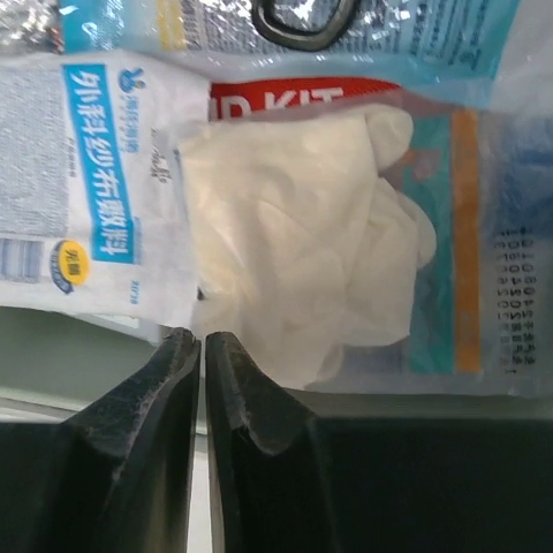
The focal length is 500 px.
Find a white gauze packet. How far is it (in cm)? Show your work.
Location: (61, 229)
Endpoints: (53, 310), (69, 57)
Apparent size = sqrt((69 - 53)**2 + (310 - 57)**2) = 254 px
Real size ~ 9.2 cm
Depth = focal length * real size / apparent size = 500 * 9.2 / 254 = 18.1 cm
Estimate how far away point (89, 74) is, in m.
0.17
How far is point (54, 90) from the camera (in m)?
0.18
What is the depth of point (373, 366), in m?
0.16
